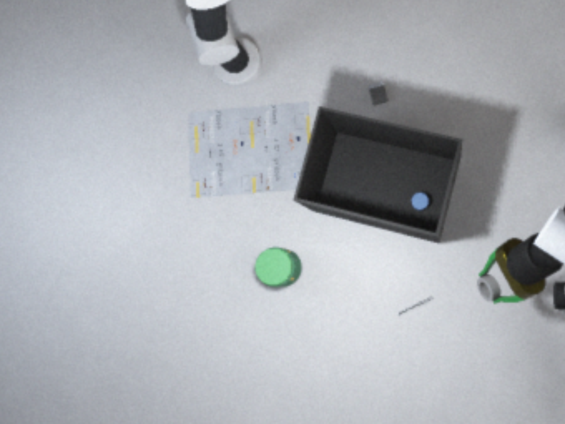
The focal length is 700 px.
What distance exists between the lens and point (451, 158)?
1549 millimetres

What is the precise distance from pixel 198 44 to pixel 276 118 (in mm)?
280

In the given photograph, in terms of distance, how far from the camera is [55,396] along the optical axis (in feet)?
5.639

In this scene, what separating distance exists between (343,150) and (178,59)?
474 millimetres

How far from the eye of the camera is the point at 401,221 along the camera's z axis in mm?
1568

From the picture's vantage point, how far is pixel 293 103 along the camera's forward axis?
1.660 meters

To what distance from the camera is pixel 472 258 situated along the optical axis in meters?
1.526

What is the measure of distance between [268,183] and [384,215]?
28.6cm

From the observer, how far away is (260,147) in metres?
1.668

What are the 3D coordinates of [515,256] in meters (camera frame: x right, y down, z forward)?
(0.388, 0.075, 1.127)

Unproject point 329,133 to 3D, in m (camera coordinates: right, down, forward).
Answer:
(0.106, -0.175, 1.552)

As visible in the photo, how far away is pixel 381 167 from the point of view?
1.592 metres

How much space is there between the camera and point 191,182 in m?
1.698

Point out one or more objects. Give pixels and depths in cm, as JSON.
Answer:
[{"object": "jar", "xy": [278, 266], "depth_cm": 152.0}]
